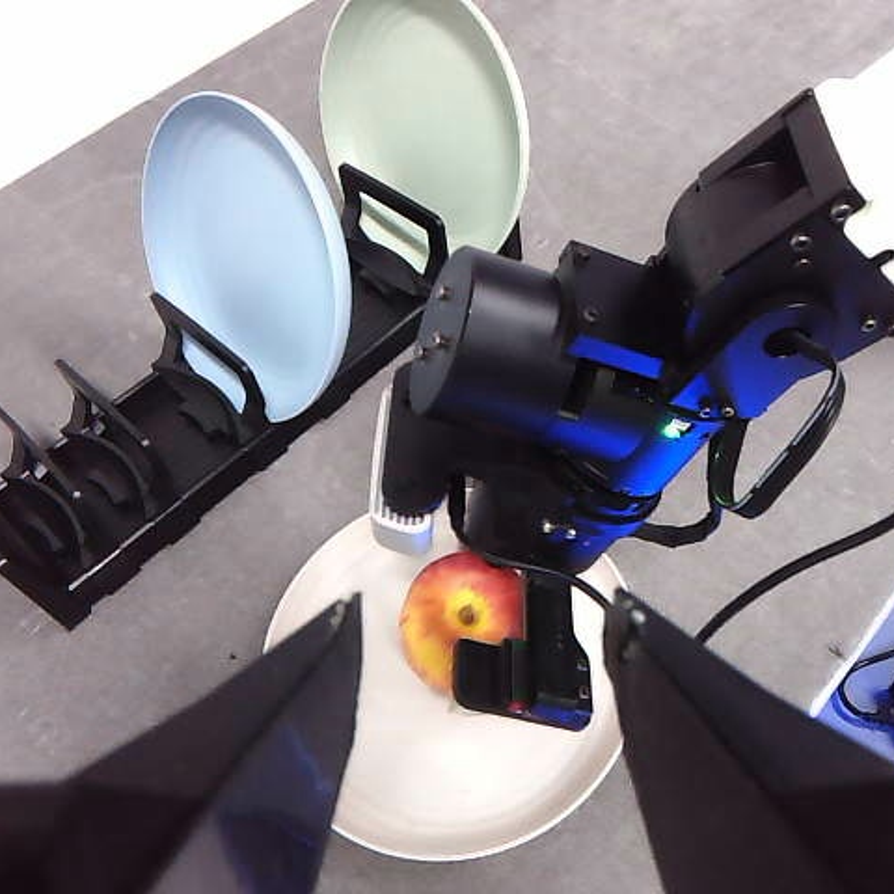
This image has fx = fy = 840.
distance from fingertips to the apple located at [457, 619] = 29.5cm.
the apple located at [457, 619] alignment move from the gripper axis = Left: 1.4cm / down: 15.6cm.
